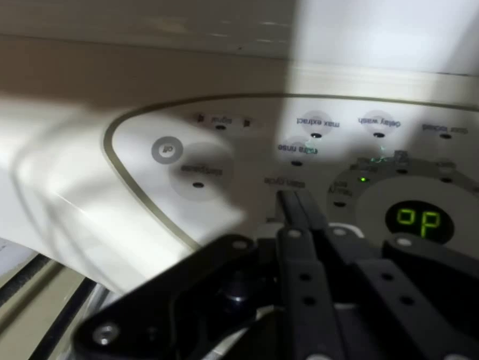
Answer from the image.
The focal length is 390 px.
Tell me how wide the grey round button at pixel (166, 149) is. Answer in inches. Answer in a sentence. For the grey round button at pixel (166, 149), the width is 0.7 inches.
Need depth of the grey round button at pixel (166, 149) from the camera. Answer in inches. Answer in a sentence. Seen from the camera, the grey round button at pixel (166, 149) lies at a depth of 9.2 inches.
